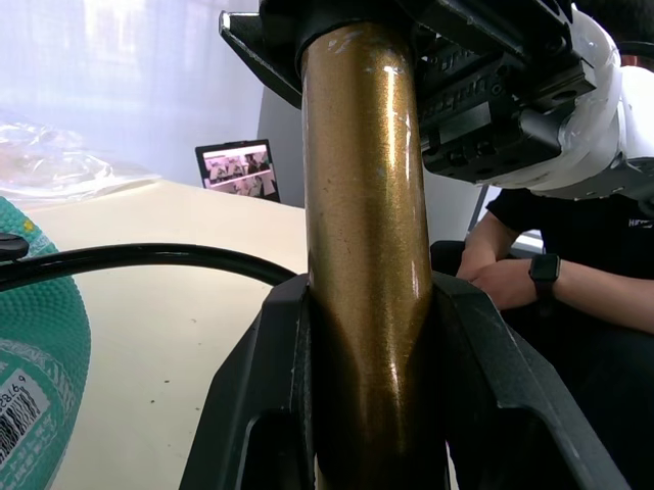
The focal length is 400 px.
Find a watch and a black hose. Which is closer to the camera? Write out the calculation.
Watch: pixel (546, 265), depth ~ 61.2 cm
Black hose: pixel (28, 271), depth ~ 10.7 cm
Comparison: 10.7 < 61.2
Closer: black hose
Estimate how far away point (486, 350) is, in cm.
6.0
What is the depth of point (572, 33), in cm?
9.2
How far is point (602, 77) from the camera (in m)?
0.119
